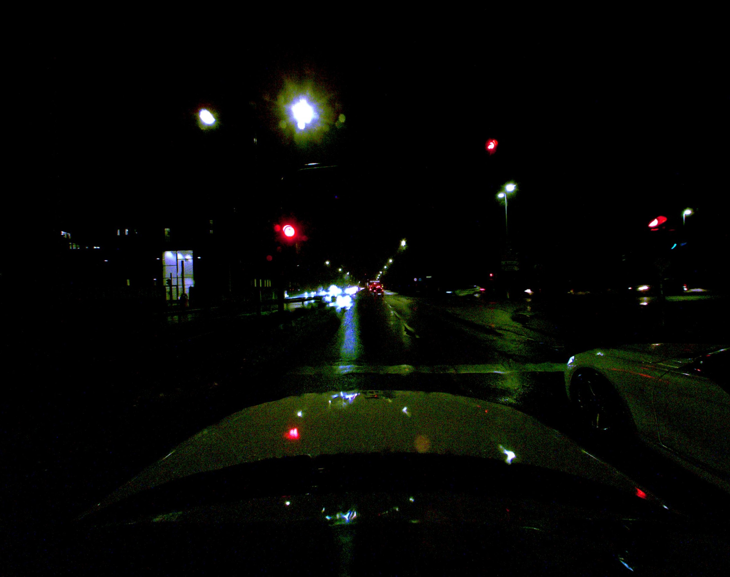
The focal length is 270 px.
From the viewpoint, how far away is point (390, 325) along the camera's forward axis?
36.8ft

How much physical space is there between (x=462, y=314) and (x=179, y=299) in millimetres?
35287

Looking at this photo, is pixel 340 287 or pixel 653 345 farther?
pixel 340 287

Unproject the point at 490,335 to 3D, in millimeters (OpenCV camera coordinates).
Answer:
(3750, 1483, 8521)

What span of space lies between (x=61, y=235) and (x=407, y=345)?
6.38 meters

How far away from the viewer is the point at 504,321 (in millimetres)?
11467

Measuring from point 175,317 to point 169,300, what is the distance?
20081 millimetres

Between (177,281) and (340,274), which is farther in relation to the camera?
(340,274)

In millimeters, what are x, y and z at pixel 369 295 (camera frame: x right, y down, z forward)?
(-99, 1317, 42355)

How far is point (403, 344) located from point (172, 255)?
2993cm

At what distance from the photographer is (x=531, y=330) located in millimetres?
9190

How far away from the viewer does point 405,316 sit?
1423cm

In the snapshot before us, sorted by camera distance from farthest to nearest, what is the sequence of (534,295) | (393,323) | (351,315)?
(534,295), (351,315), (393,323)

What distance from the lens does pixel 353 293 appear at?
42.3m

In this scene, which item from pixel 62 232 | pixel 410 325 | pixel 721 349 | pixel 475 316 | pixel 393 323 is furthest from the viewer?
pixel 475 316

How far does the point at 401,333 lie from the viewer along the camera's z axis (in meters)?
9.15

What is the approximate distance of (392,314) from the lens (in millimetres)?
15161

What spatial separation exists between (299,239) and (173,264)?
86.5ft

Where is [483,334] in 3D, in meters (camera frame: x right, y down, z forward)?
(3.61, 1.48, 8.69)

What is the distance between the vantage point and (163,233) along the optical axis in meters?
42.7

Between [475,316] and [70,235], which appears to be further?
[475,316]

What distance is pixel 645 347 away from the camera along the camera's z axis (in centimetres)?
261

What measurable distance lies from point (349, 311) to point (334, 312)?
2775 millimetres
